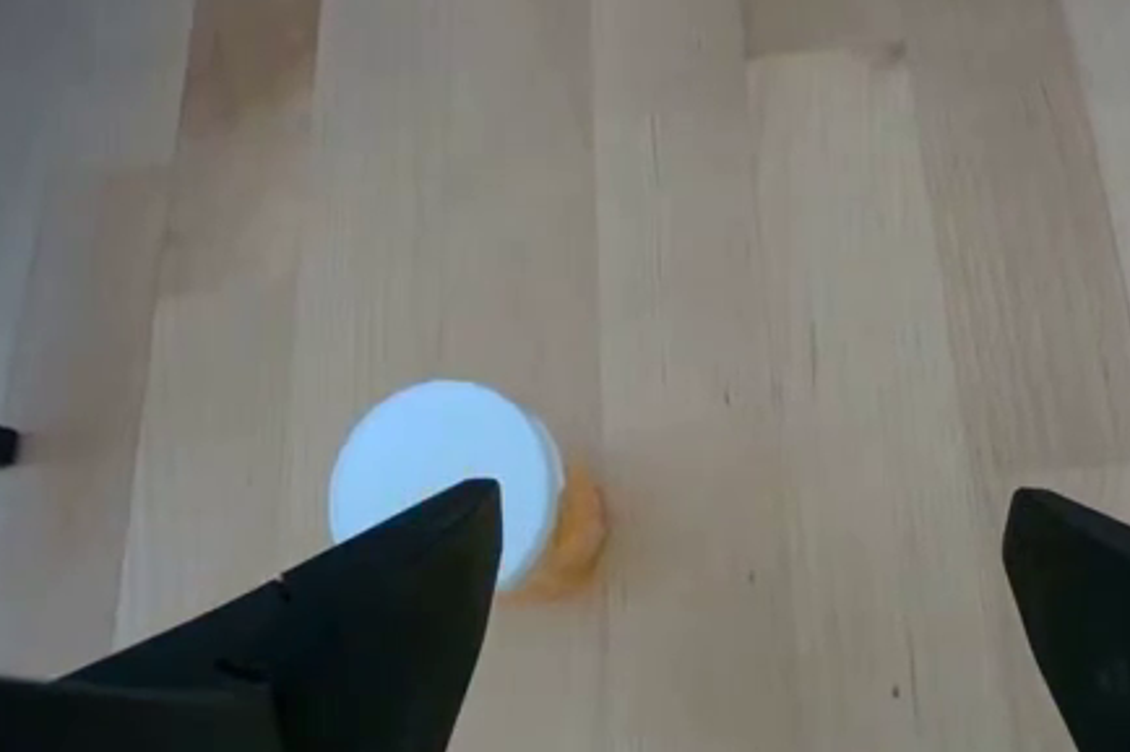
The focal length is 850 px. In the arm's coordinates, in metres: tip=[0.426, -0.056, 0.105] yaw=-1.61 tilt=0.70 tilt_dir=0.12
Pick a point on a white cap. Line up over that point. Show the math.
White cap: at (449, 433)
Going straight down, the gripper lands at: (779, 601)
Gap right in the image ~ -0.062 m
Gap up in the image ~ 0.028 m
Image right, in the arm's axes = (cos(yaw), sin(yaw)) = (cos(-1.61), sin(-1.61)) = (-0.039, -0.999)
Image up, in the arm's axes = (-sin(yaw), cos(yaw)) = (0.999, -0.039)
Move = gap right * image right + gap up * image up = -0.062 * (-0.039, -0.999) + 0.028 * (0.999, -0.039) = (0.030, 0.061) m
Goal = tip + move = (0.426, -0.056) + (0.030, 0.061) = (0.456, 0.005) m
Distance to move = sqrt(0.030**2 + 0.061**2) = 0.068 m
Lined up to begin with (within 0.02 m)? 0.068 >= 0.02, so no
